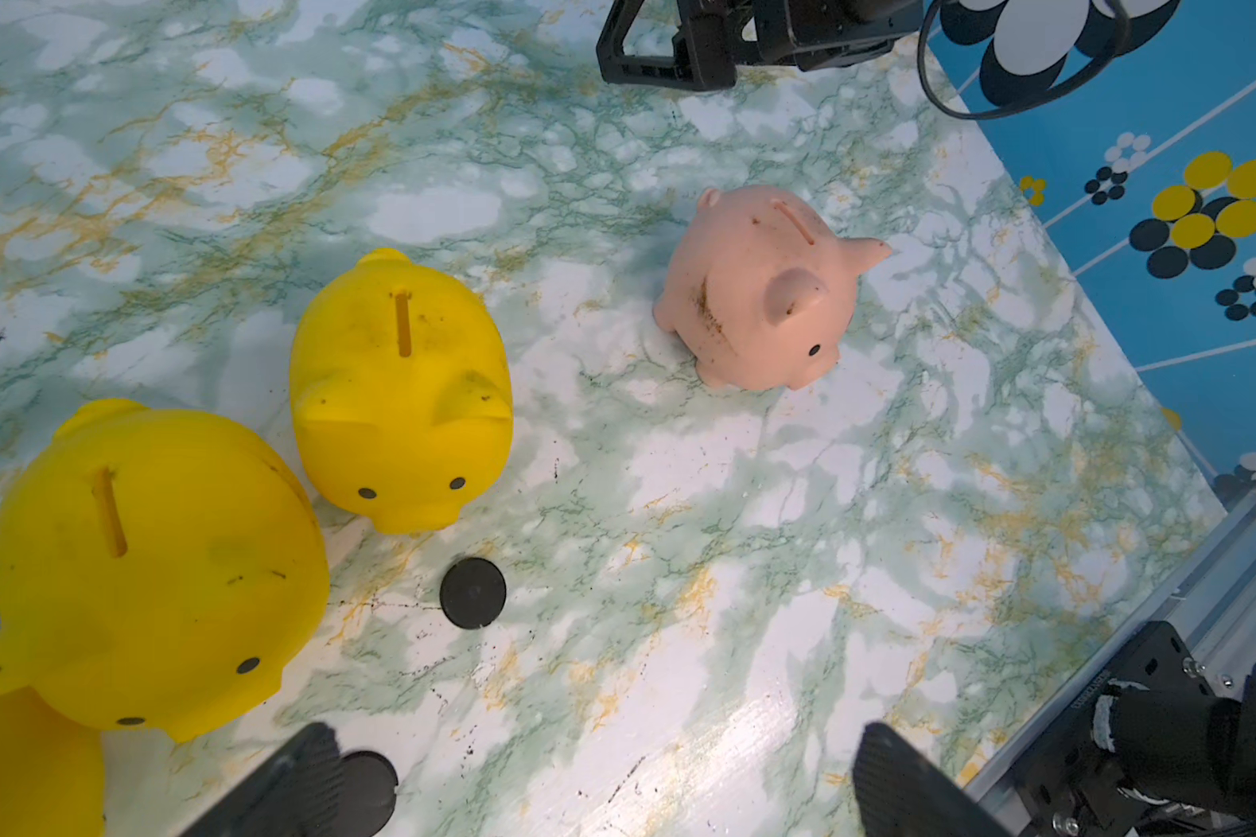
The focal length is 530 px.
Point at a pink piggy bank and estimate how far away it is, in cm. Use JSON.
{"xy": [761, 286], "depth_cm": 28.6}
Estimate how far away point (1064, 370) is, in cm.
47.6
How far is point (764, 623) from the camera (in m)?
0.334
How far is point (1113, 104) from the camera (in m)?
0.492
